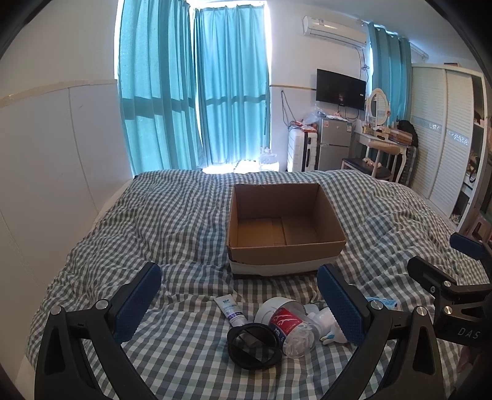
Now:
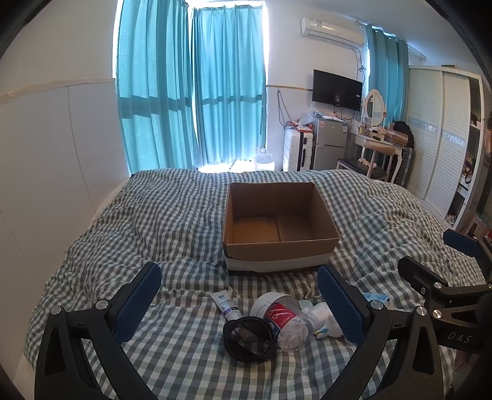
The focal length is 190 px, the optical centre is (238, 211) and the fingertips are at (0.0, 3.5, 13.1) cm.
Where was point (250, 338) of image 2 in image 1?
[255, 344]
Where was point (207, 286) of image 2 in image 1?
[211, 291]
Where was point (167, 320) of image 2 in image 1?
[170, 326]
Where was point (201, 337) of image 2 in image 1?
[205, 343]
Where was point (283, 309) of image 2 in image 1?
[289, 315]
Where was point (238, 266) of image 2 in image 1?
[243, 270]
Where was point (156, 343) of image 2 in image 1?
[159, 349]
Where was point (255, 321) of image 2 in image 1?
[259, 327]
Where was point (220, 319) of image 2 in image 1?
[224, 324]
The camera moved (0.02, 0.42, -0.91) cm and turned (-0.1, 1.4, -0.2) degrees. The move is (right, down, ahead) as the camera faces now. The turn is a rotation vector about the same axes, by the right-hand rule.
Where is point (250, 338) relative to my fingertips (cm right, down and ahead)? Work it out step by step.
Same point in image 1: (255, 344)
Lens distortion: too large to triangulate
Depth ≈ 23.0 cm
Right of the camera ≈ 1.7 cm
Down from the camera ≈ 18.6 cm
Offset = (right, down, depth) − fingertips = (1.7, 18.6, 23.0) − (0.0, 3.5, 13.1) = (1.7, 15.1, 9.9) cm
Between the fingers? no
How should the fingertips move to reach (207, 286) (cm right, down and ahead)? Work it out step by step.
Same point in image 1: (211, 291)
Lens distortion: small
Corrected for the turn = (211, 291) rotated by (0.1, -1.4, 0.2) degrees = (206, 291)
Parallax in y = 291 − 286 = 5 px, too small to triangulate
Depth ≈ 33.4 cm
Right of the camera ≈ -5.9 cm
Down from the camera ≈ 14.3 cm
Offset = (right, down, depth) − fingertips = (-5.9, 14.3, 33.4) − (0.0, 3.5, 13.1) = (-5.9, 10.8, 20.3) cm
Between the fingers? no
